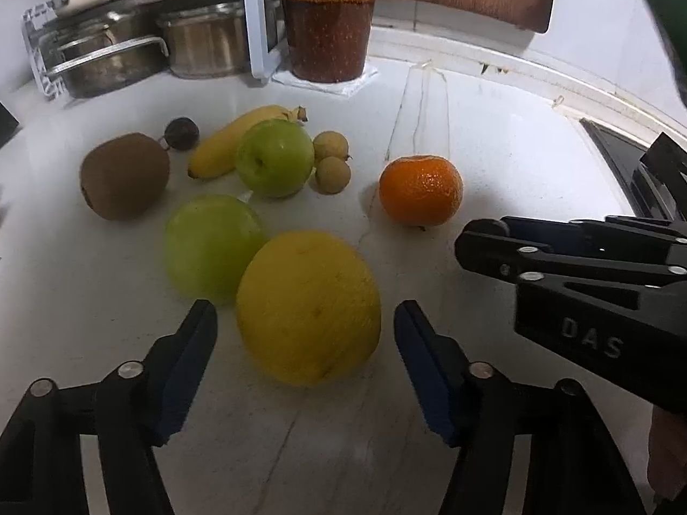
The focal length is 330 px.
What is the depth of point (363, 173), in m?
0.23
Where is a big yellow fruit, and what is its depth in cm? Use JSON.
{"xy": [307, 295], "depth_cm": 9.9}
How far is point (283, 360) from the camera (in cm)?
9.8
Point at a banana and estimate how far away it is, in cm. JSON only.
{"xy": [214, 156], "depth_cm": 21.5}
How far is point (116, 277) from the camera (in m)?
0.17
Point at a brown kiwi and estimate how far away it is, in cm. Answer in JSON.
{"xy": [124, 173], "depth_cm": 17.5}
